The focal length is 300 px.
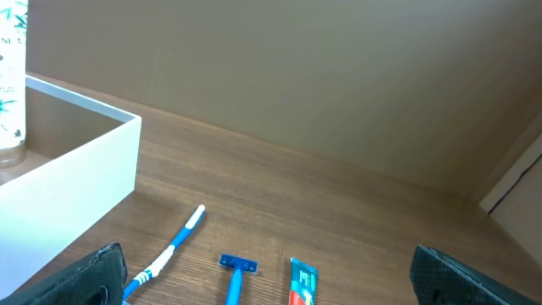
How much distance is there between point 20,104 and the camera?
33.2 cm

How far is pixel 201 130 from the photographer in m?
0.58

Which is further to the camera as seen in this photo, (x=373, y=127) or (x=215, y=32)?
(x=373, y=127)

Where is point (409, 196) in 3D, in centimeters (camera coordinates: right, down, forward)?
(28.4, 9.0, 60.4)

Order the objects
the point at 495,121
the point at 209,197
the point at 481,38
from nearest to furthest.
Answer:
the point at 209,197
the point at 481,38
the point at 495,121

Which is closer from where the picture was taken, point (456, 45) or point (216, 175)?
point (216, 175)

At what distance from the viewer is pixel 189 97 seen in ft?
1.97

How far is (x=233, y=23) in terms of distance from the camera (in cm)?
53.1

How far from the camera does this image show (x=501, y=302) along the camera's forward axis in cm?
6.1

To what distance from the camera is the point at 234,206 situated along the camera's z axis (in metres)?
0.41

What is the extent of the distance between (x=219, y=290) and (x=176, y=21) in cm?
45.7

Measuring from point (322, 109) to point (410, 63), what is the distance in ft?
0.60

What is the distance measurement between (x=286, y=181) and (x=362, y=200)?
14.3 centimetres

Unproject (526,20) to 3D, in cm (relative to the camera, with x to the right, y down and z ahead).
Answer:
(45.0, -23.1, 51.0)

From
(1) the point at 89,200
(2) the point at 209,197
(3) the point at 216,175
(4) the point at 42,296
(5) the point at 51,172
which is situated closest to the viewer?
(4) the point at 42,296

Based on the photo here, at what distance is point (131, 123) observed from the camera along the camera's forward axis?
1.042 feet

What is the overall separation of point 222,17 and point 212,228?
0.37 m

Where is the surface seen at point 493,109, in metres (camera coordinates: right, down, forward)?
(0.447, -0.087, 0.585)

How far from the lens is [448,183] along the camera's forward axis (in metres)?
0.67

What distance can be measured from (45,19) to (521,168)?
38.41 inches

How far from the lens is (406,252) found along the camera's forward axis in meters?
0.43

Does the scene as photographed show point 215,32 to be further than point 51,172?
Yes

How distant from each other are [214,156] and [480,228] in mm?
534
